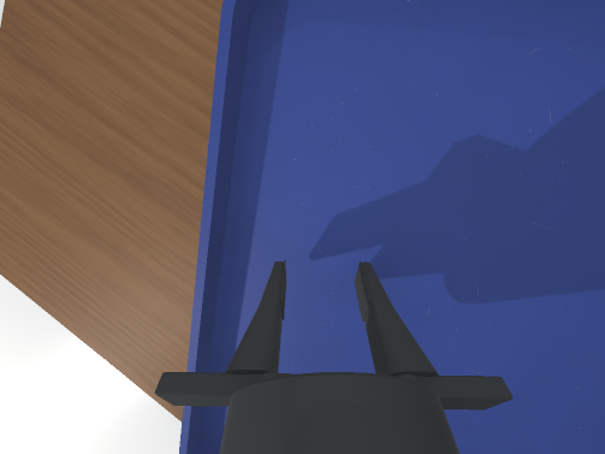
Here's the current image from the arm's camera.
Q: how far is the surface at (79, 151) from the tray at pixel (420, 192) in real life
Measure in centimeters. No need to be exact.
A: 20 cm
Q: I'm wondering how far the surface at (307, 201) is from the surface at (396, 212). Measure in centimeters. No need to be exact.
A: 4 cm
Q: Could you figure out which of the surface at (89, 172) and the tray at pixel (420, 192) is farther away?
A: the surface at (89, 172)
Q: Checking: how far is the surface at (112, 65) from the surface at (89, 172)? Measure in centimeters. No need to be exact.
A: 7 cm
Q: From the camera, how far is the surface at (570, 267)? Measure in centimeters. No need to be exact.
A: 10 cm
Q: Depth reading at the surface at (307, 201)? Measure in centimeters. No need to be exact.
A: 11 cm
